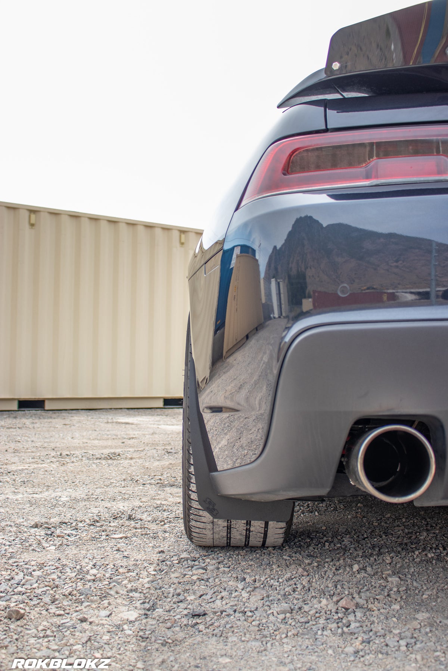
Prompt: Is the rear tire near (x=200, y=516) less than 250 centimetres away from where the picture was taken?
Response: yes

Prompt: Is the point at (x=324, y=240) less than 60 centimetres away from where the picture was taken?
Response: no

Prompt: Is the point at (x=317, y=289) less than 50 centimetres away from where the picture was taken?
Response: no

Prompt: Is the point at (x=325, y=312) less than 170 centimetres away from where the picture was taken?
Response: yes

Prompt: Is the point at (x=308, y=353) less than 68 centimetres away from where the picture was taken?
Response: no

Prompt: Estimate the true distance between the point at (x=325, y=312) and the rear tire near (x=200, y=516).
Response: Looks like 19.4 inches.

